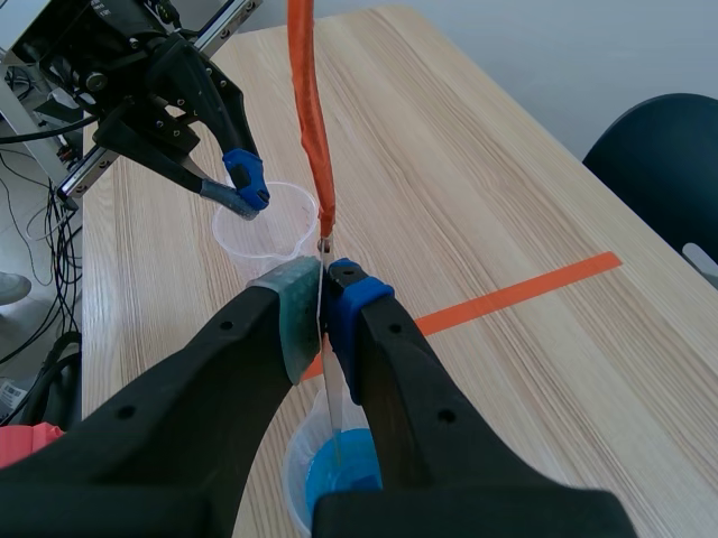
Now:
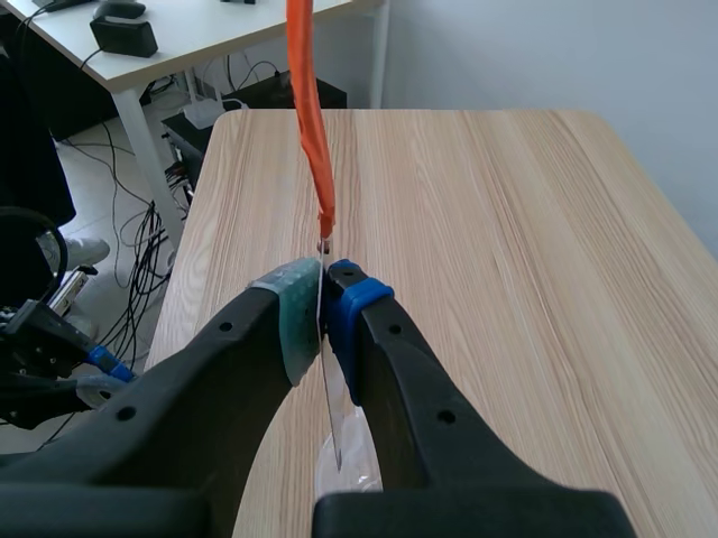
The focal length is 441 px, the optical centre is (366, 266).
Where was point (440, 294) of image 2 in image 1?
[298, 148]
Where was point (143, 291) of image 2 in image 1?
[68, 280]
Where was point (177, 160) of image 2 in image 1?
[62, 145]
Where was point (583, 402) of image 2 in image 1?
[408, 184]
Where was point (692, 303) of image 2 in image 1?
[480, 111]
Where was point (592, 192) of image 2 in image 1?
[406, 58]
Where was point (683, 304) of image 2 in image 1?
[474, 114]
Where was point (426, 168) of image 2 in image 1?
[275, 70]
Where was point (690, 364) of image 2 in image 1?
[479, 147]
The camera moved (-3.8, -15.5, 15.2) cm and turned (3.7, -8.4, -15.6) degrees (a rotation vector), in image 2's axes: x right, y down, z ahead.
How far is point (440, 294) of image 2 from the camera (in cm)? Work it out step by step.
Same point in image 1: (298, 148)
Lens distortion: small
Corrected for the turn = (298, 148) rotated by (-3.7, 8.4, 15.6) degrees = (393, 174)
Parallax in y = 174 - 294 = -120 px
Pixels from centre = 174 - 266 = -92 px
Depth = (focal length * move down - pixels from centre * move ahead) / parallax = (441 * (-15.5) - (-92) * 15.2) / (-120) = (-6835.5 - (-1398.4)) / (-120) = -5437.1 / (-120) = 45.3 cm
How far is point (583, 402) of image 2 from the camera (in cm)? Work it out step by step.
Same point in image 1: (408, 184)
Lens distortion: small
Corrected for the turn = (408, 184) rotated by (-3.7, 8.4, 15.6) degrees = (490, 234)
Parallax in y = 234 - 402 = -168 px
Pixels from centre = 234 - 266 = -32 px
Depth = (focal length * move down - pixels from centre * move ahead) / parallax = (441 * (-15.5) - (-32) * 15.2) / (-168) = (-6835.5 - (-486.4)) / (-168) = -6349.1 / (-168) = 37.8 cm
